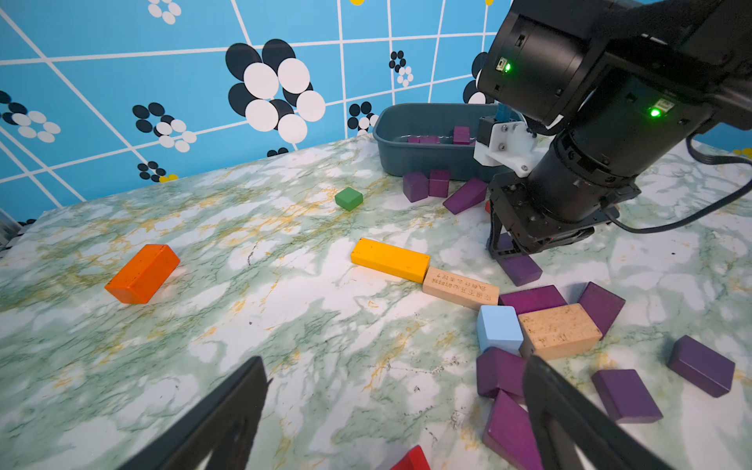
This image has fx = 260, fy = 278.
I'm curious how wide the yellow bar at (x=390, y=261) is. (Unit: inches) 1.3 inches, roughly.
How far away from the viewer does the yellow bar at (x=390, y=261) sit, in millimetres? Close to 305 millimetres.
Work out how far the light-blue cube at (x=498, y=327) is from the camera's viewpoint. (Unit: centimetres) It's about 22.7 centimetres away.
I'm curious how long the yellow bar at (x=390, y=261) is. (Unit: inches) 3.6 inches end to end.
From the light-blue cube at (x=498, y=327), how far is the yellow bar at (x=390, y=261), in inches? About 5.1 inches.
